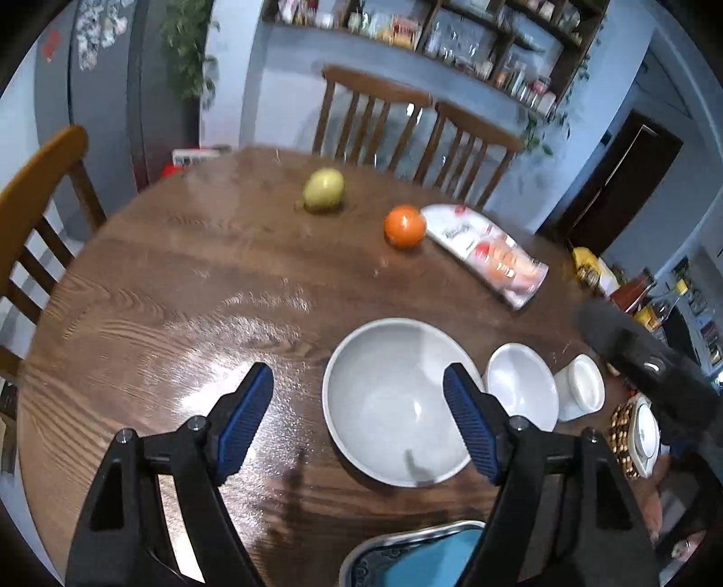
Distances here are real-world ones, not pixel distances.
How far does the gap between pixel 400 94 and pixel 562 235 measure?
3.236 m

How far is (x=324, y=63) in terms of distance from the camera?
0.879 meters

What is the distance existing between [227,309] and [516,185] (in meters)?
1.530

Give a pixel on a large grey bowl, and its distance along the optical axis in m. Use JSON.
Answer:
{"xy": [398, 402], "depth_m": 0.239}

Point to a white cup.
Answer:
[583,389]

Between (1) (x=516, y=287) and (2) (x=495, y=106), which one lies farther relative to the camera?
(2) (x=495, y=106)

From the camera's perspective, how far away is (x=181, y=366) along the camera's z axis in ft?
0.668

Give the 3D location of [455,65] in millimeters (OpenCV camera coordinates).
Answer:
(362, -899, 757)

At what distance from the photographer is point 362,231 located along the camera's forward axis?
38.3 centimetres

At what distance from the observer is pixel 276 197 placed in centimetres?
38.1

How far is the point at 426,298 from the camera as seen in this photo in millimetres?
341

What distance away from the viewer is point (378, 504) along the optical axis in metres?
0.182

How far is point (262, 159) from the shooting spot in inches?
17.28

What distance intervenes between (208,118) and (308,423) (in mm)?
1329

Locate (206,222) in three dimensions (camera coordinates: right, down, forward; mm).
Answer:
(-204, -94, 312)

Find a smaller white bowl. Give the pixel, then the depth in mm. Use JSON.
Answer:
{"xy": [522, 384], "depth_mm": 279}

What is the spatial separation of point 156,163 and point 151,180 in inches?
2.95

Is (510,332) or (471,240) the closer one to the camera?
(510,332)

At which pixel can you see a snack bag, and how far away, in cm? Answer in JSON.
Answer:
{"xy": [488, 253], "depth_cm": 37.5}

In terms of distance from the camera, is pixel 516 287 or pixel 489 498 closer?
pixel 489 498

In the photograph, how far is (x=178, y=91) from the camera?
68.9cm

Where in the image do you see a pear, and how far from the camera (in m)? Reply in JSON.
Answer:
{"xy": [323, 190], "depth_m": 0.352}

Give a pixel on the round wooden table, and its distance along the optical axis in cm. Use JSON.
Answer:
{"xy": [181, 280], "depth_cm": 25.4}
